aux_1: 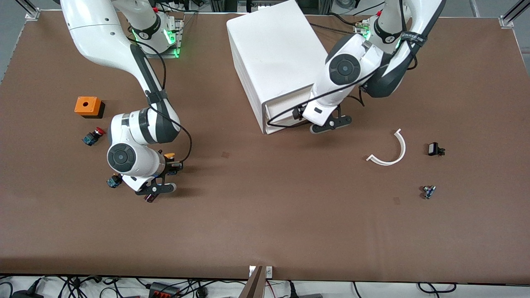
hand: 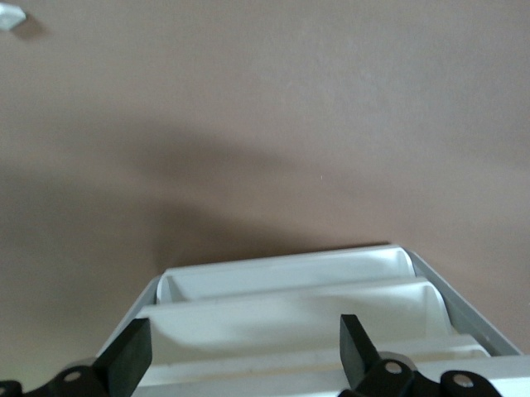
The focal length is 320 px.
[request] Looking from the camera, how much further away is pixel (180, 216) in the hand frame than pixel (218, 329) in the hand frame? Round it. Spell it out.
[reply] Two inches.
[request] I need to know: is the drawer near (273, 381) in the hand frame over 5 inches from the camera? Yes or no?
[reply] Yes.
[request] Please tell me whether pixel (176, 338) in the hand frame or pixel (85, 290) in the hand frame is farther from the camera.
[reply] Pixel (85, 290) in the hand frame.
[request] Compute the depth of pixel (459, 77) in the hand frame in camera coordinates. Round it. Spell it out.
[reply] Twelve inches.
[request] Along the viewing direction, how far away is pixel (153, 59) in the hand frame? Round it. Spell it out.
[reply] Eleven inches.
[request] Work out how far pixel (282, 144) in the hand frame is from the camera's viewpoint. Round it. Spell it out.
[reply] Twelve inches.
